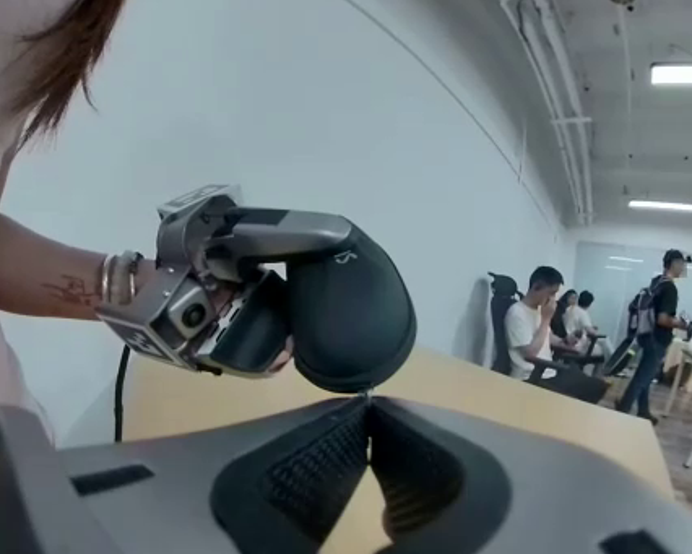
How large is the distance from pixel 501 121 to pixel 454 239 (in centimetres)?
125.8

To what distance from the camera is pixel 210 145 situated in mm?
599

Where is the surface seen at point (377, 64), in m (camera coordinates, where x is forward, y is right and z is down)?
(0.848, 0.115, -0.917)

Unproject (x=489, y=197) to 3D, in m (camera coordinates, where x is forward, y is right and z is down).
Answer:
(1.505, 1.006, -0.567)

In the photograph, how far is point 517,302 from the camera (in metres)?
1.345

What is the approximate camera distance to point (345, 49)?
29.80 inches

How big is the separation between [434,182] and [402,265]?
0.472 metres

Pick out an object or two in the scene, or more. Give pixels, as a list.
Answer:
- black zippered glasses case [354, 311]

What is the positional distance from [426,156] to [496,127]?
1.026 metres

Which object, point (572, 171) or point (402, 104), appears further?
point (572, 171)

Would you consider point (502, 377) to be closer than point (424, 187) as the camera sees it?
Yes

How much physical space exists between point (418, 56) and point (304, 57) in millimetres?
693

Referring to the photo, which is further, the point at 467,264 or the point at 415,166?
the point at 467,264

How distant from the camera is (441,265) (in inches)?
49.10

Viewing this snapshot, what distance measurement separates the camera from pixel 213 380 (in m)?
0.498

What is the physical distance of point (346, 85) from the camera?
79.3 cm

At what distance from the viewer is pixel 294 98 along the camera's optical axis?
2.300 feet

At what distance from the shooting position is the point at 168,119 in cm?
51.9
